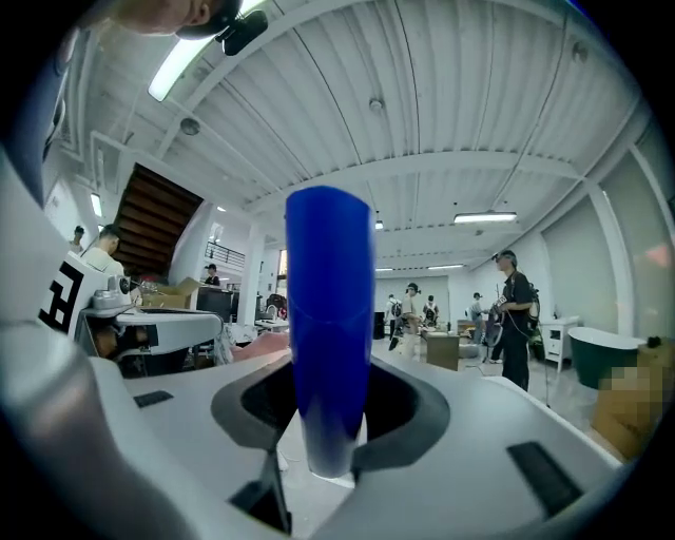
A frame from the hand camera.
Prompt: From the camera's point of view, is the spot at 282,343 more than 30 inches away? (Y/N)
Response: Y

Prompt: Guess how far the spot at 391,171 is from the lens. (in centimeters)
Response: Roughly 166.1 centimeters from the viewpoint.

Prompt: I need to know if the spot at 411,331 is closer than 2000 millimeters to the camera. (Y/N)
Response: N

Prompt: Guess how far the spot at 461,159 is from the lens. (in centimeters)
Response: The camera is 132.1 centimeters from the spot at 461,159.

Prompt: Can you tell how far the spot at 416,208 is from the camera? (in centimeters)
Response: The camera is 256.2 centimeters from the spot at 416,208.

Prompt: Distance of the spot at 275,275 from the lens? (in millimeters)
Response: Somewhere near 5594 millimeters.

